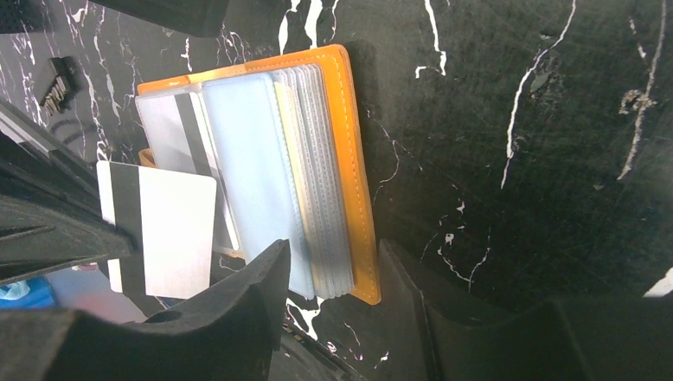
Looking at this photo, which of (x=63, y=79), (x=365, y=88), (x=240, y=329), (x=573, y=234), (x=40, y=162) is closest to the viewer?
(x=240, y=329)

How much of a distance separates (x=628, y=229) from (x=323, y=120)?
0.097 m

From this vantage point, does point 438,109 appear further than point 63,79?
No

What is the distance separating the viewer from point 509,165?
0.112m

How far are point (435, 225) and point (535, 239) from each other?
0.109 ft

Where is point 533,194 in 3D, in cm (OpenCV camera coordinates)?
(5.8, 0.1, 11.0)

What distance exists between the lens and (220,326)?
6.6cm

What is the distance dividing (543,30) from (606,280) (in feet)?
0.235

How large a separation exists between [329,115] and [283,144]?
0.065 feet

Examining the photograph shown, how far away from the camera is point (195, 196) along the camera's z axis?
18.6 cm

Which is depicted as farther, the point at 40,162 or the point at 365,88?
the point at 40,162

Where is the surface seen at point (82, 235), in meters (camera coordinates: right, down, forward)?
(-0.125, 0.022, 0.183)

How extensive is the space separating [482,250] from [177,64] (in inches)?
6.83

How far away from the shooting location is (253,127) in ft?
0.484

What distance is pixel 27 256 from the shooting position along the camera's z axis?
0.601 ft

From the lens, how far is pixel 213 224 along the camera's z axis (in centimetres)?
20.8

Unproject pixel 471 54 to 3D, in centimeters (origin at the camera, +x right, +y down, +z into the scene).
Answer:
(3.9, -3.9, 10.8)

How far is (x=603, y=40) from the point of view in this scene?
8.9 centimetres

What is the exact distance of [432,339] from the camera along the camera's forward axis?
0.067 metres

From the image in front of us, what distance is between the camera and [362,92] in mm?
135

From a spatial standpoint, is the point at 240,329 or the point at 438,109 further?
the point at 438,109

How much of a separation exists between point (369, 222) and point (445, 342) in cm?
9.0

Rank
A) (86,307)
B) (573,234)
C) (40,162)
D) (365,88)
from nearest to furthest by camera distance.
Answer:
(573,234) < (365,88) < (40,162) < (86,307)
